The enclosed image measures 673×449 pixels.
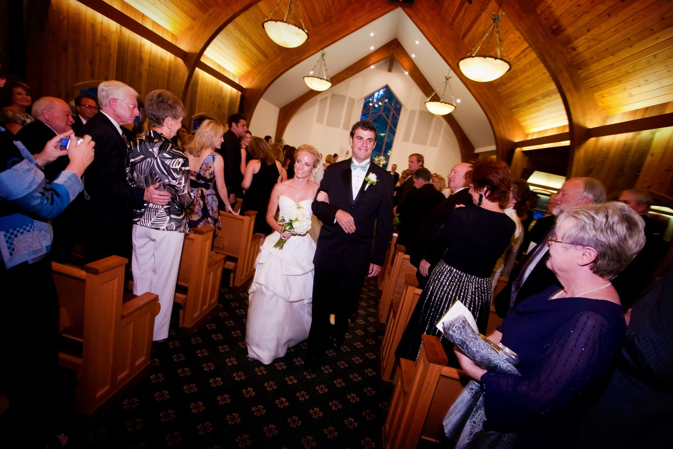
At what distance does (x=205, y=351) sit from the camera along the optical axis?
277 centimetres

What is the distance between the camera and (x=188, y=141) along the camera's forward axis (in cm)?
408

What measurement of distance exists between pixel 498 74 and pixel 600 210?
21.2 feet

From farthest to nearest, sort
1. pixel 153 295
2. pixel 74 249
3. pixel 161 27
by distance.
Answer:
1. pixel 161 27
2. pixel 74 249
3. pixel 153 295

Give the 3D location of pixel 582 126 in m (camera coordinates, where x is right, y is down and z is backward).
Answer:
(5.14, -2.05, -6.51)

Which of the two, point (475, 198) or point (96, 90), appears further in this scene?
point (96, 90)

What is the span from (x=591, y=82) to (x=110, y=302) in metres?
8.46

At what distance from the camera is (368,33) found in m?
11.1

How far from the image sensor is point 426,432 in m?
1.76

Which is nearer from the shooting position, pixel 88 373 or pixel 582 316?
pixel 582 316

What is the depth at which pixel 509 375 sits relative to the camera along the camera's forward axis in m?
1.12

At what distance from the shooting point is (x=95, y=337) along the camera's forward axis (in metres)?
1.80

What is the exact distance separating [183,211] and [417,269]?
90.8 inches

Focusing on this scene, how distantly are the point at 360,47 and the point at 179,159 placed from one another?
1206cm

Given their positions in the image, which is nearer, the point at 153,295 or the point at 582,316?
the point at 582,316

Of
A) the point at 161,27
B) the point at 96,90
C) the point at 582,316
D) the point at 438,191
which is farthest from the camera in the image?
the point at 161,27

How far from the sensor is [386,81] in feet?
49.4

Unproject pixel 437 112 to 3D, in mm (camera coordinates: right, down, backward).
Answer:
(3268, -3646, -10094)

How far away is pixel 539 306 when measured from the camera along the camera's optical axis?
1.22m

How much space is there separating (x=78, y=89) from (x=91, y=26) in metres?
1.06

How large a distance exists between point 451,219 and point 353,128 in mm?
1057

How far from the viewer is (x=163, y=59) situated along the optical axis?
264 inches

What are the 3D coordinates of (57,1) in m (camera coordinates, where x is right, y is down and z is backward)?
(-3.95, -3.15, -4.41)
